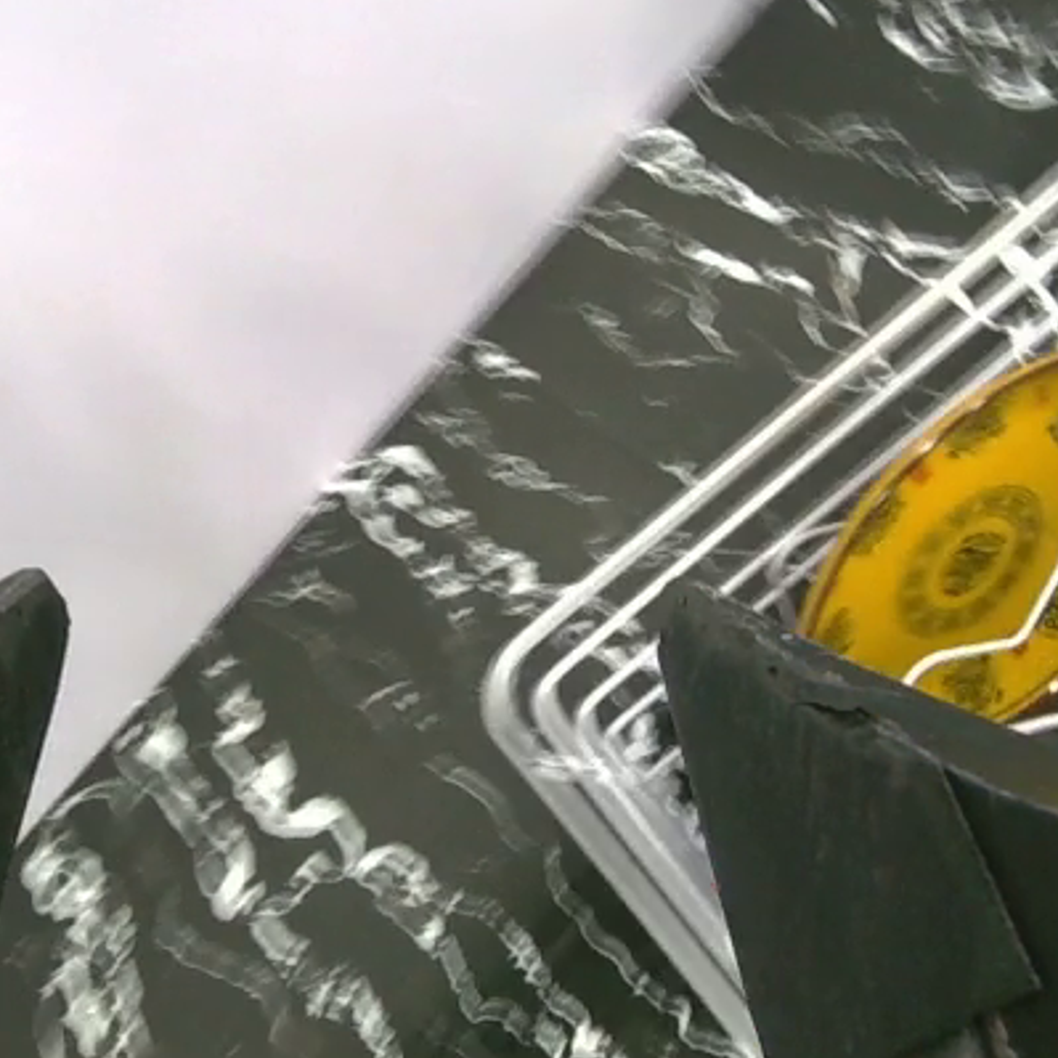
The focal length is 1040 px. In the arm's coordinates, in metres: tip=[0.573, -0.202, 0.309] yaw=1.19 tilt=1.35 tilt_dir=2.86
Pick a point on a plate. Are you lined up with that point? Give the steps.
Plate: at (1008, 526)
Where the gripper would land if lowered vertically: (664, 841)
Offset right in the image ≈ 0.124 m
Offset up in the image ≈ 0.077 m
Image right, in the arm's axes = (cos(yaw), sin(yaw)) = (cos(1.19), sin(1.19)) = (0.372, 0.928)
Image up, in the arm's axes = (-sin(yaw), cos(yaw)) = (-0.928, 0.372)
Move = offset right × image right + offset up × image up = 0.124 × (0.372, 0.928) + 0.077 × (-0.928, 0.372) = (-0.025, 0.144) m
New position = tip + move = (0.573, -0.202) + (-0.025, 0.144) = (0.548, -0.058) m
Length of the move = √((-0.025)² + 0.144²) = 0.146 m
Lined up (within 0.02 m)? 0.146 ≥ 0.02, so no
